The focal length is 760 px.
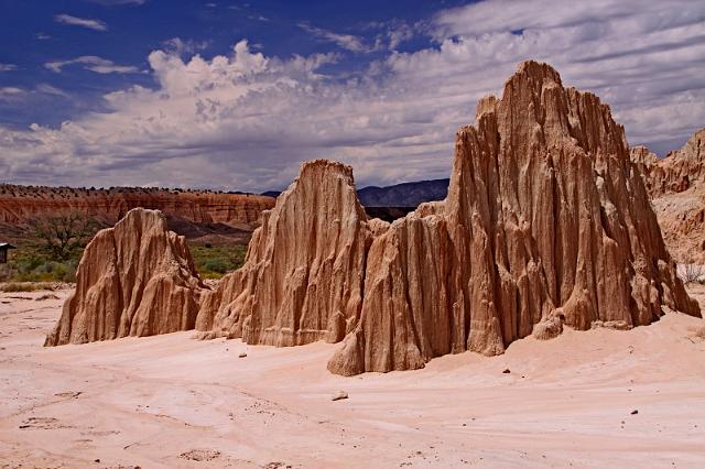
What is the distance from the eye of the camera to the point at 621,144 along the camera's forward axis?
21.5 metres

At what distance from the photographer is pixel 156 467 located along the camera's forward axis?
11.2 meters

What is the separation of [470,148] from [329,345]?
6.32 m

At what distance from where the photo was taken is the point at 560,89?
66.6ft

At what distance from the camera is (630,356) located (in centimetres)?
1739

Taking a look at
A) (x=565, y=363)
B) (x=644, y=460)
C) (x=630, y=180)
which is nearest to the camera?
(x=644, y=460)

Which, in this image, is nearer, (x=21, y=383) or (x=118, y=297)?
(x=21, y=383)

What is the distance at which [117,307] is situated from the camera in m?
25.1

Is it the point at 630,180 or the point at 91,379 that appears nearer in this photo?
the point at 91,379

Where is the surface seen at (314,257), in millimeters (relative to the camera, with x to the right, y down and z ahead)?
(-1092, 649, 21719)

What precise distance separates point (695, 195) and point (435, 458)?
184ft

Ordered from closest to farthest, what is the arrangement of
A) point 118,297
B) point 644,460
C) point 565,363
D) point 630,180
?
point 644,460 → point 565,363 → point 630,180 → point 118,297

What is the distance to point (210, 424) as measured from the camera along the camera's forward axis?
1357cm

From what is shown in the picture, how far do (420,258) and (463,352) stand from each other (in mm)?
2470

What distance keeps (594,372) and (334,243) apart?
800cm

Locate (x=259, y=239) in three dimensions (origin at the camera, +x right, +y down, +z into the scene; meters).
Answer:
(-3.09, 0.16, 25.09)

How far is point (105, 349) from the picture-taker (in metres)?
23.4

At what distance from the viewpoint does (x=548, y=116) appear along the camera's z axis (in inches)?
784

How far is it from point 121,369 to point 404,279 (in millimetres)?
8108

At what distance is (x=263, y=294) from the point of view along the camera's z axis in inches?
851

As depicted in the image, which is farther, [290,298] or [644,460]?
[290,298]

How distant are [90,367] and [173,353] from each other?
2.54 m

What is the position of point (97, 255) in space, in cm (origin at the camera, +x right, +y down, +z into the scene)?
(-860, 72, 2550)
